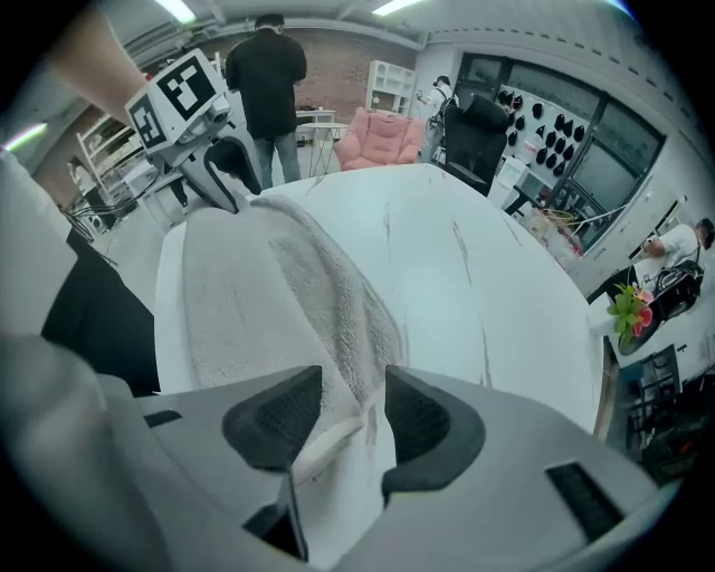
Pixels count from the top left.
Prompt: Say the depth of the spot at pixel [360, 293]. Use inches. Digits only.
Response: 6.5

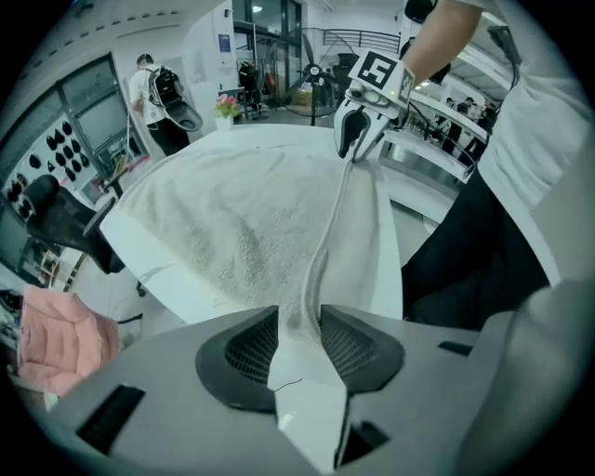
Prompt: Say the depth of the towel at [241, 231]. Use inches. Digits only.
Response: 6.7

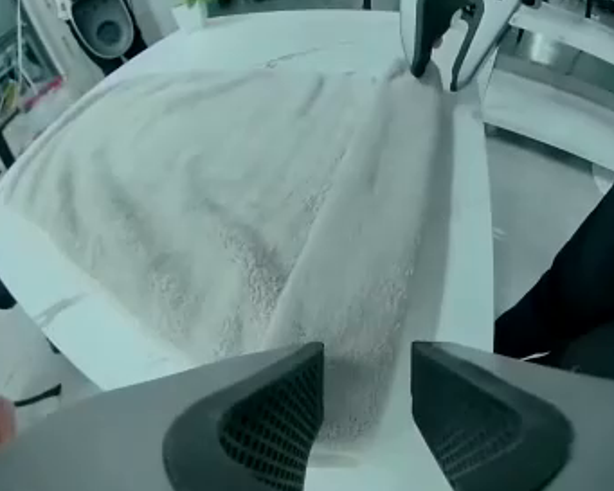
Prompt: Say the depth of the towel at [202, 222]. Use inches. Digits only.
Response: 7.8

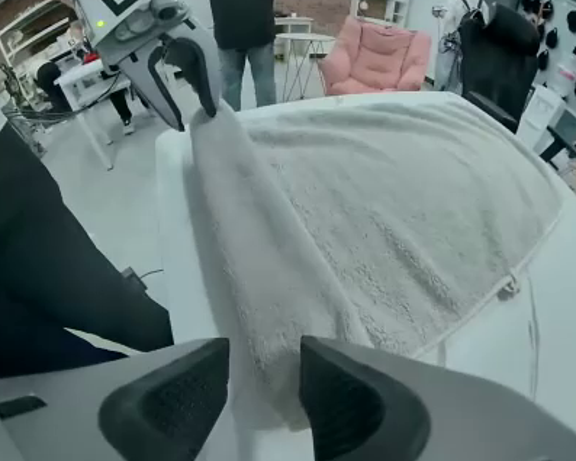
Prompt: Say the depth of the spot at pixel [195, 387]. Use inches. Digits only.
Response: 2.6

